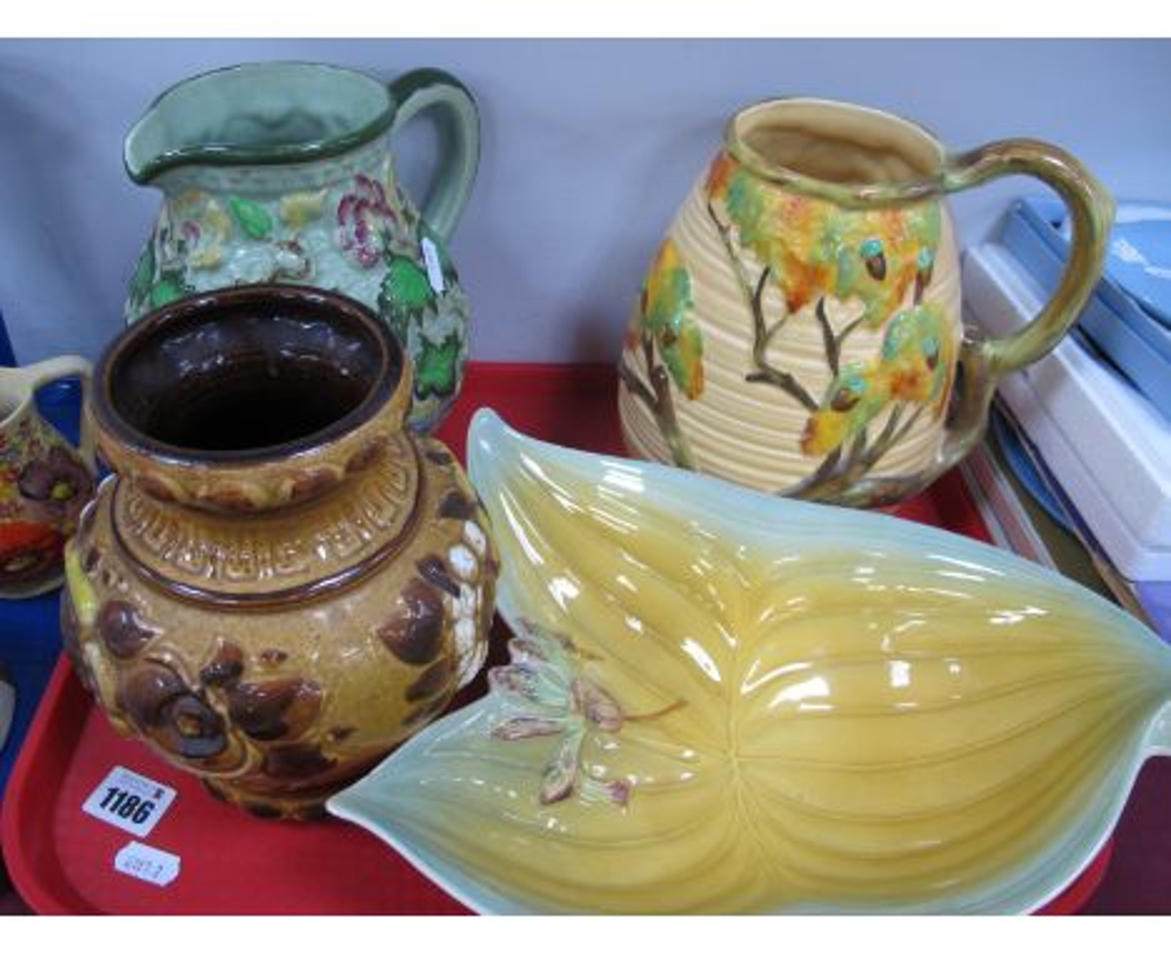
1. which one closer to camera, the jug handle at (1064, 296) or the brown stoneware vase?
The brown stoneware vase
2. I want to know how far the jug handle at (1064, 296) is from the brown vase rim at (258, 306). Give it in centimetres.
34.9 cm
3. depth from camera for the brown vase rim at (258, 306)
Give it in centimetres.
59.8 cm
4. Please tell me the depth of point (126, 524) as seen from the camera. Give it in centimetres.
58.3 cm
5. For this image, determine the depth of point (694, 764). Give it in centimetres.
67.8 cm
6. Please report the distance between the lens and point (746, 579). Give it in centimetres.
72.1 cm
